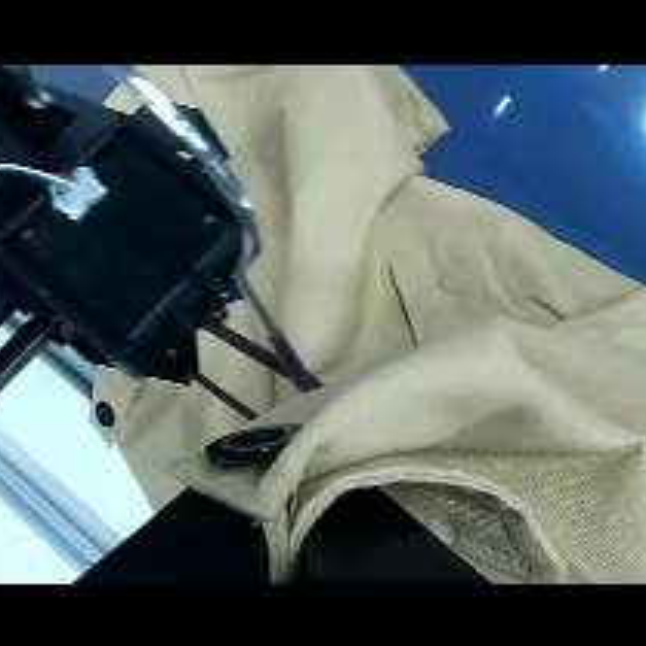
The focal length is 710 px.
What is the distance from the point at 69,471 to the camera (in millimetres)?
512

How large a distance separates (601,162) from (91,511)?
1.365 feet

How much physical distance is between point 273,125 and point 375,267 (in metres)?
0.116

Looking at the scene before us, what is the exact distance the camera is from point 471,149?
0.471 metres

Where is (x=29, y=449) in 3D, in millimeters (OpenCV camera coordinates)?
(-223, 96, 522)

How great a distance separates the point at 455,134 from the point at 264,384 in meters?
0.205

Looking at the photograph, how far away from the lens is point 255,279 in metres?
0.471

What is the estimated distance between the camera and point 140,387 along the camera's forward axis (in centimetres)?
49.0

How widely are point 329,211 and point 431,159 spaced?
0.267ft

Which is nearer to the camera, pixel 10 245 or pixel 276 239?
pixel 10 245

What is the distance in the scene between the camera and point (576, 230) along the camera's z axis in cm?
45.1

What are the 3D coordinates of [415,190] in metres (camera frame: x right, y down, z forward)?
(0.058, -0.083, 0.455)

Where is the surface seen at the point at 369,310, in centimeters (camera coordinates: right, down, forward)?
(2.9, -0.8, 45.1)

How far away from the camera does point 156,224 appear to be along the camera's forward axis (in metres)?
0.217

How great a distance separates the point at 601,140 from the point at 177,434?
12.90 inches

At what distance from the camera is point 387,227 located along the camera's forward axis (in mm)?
456

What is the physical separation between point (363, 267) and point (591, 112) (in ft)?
0.543

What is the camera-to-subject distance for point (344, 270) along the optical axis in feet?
1.460

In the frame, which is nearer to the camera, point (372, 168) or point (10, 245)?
point (10, 245)

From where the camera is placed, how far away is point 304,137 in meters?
0.458

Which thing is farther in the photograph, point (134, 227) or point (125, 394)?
point (125, 394)
